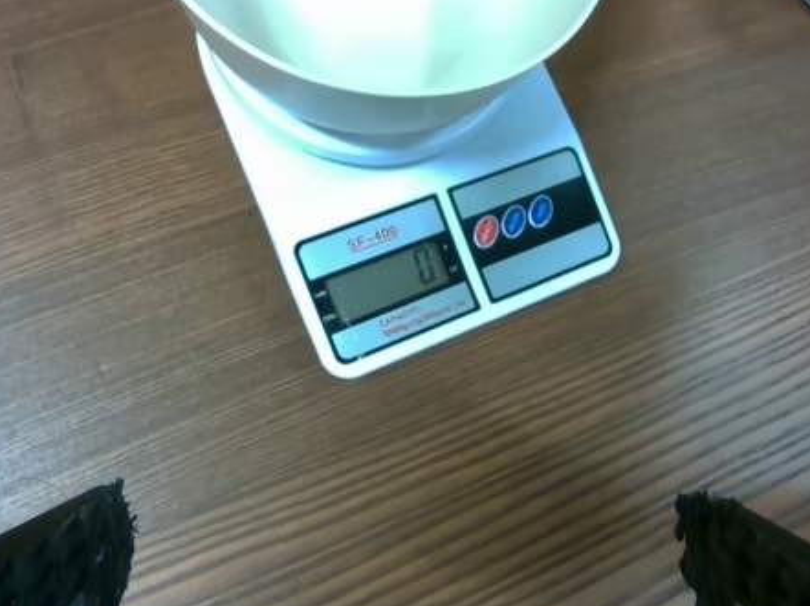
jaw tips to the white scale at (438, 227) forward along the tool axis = 18.2 cm
